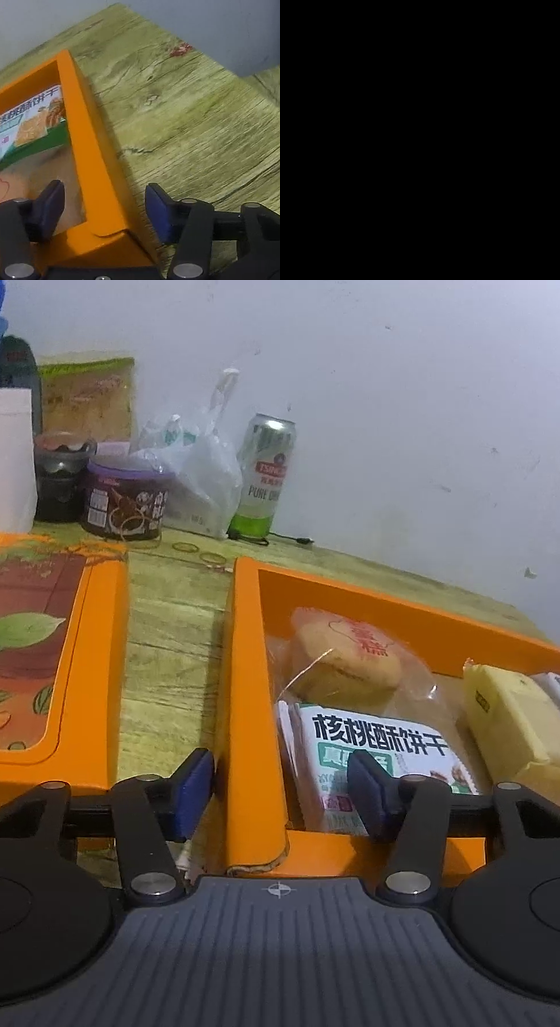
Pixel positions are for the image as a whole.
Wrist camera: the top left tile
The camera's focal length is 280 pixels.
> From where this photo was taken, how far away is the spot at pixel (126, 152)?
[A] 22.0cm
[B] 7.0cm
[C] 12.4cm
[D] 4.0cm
A
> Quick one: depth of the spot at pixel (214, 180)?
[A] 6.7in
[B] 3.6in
A
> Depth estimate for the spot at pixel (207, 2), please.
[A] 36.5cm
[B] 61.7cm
B
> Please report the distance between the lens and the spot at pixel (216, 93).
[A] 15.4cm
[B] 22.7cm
B
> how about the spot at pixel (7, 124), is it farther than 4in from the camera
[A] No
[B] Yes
B
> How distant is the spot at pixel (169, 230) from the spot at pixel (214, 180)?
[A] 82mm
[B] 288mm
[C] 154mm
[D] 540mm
A
